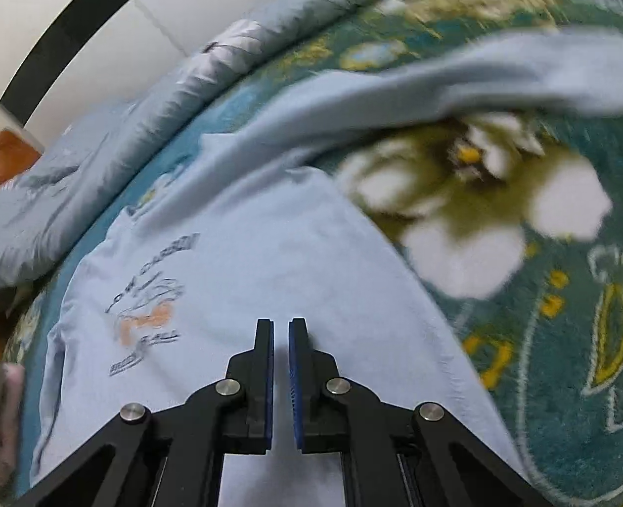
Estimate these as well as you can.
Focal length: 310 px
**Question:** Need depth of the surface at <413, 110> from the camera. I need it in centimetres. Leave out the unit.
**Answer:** 16.4

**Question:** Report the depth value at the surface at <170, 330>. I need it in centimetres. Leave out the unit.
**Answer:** 18.4

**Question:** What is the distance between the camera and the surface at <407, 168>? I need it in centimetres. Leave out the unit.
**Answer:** 15.7

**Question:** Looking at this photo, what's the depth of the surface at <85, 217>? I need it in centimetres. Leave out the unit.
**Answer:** 50.6

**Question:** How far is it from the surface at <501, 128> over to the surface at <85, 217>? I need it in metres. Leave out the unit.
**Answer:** 0.691

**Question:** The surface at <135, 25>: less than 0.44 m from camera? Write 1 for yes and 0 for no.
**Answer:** 0

